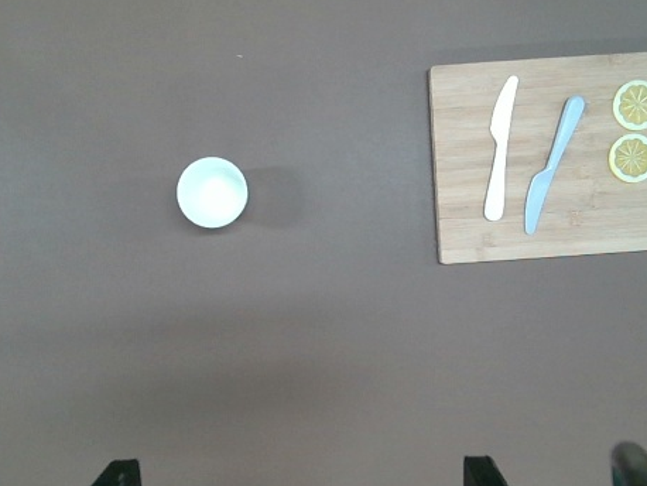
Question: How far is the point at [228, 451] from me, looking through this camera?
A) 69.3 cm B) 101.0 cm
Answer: A) 69.3 cm

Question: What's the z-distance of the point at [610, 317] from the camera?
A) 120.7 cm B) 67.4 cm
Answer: B) 67.4 cm

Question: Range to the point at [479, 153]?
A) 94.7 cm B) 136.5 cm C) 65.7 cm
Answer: C) 65.7 cm

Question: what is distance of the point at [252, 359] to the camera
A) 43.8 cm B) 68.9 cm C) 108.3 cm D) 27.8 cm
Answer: B) 68.9 cm

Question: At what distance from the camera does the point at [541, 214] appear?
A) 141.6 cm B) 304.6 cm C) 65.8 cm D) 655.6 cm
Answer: C) 65.8 cm

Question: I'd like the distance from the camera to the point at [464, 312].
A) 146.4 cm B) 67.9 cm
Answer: B) 67.9 cm

